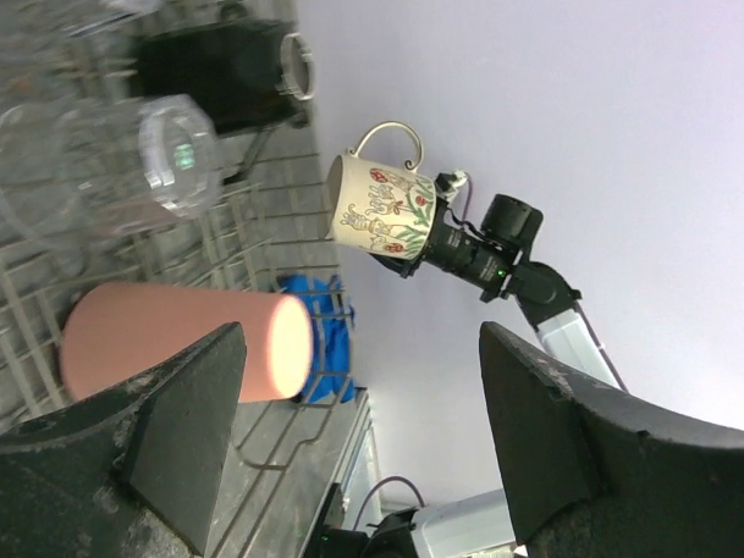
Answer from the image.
Question: Making a collage where they overlap and the real depth order is kept, which of the floral mug or the salmon-pink tumbler goes in front?
Answer: the salmon-pink tumbler

Question: Suppose we store range-from-camera for the floral mug and the salmon-pink tumbler. Which gets the maximum of the two ranges, the floral mug or the salmon-pink tumbler?
Answer: the floral mug

Question: If the floral mug got shoved away from the salmon-pink tumbler, would it move to the right from the camera's view?
Answer: yes

Question: Scanning sideways across the image, starting from which edge, left or right, would the salmon-pink tumbler turn up sooner?
Answer: left

Question: Suppose the picture is drawn on a screen starting at its bottom row. Which shows up first, the floral mug or the salmon-pink tumbler?
Answer: the salmon-pink tumbler

